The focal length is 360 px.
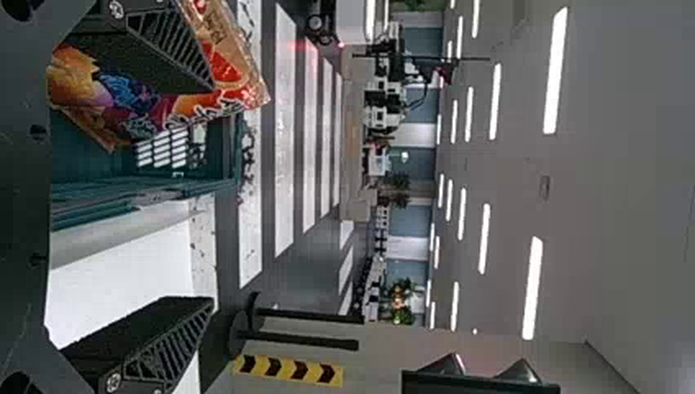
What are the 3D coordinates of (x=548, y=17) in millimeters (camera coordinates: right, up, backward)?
(2271, 2017, -3989)

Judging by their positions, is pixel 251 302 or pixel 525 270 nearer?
pixel 251 302

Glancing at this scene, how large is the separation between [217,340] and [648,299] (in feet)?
8.966

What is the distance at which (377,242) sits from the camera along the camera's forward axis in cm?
1426.3

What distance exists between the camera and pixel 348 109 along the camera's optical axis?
6.869 meters

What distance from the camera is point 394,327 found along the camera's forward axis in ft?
10.023

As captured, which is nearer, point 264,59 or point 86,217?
point 86,217

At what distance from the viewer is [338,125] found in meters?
6.085

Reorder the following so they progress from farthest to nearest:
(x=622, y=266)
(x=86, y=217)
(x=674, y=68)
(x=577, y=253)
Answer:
(x=577, y=253) > (x=622, y=266) > (x=674, y=68) > (x=86, y=217)

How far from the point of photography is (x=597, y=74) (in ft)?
9.555

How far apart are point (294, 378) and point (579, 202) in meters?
2.753

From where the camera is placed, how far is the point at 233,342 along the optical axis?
242.6 centimetres

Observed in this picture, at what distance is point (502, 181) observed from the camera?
17.771ft

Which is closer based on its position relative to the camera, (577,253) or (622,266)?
(622,266)

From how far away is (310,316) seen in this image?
2.801 metres

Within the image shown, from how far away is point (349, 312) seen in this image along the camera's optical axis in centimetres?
872.6

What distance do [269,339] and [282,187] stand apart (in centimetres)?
145.2

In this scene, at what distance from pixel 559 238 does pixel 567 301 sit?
59.2cm

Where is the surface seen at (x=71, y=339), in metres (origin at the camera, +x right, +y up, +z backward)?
(-0.318, -0.166, -0.406)

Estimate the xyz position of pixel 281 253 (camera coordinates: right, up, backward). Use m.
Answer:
(-0.644, -0.565, -3.444)

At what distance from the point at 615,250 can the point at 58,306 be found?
3.150 metres

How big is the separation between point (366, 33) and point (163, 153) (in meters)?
3.908

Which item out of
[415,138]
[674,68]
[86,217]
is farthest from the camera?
[415,138]
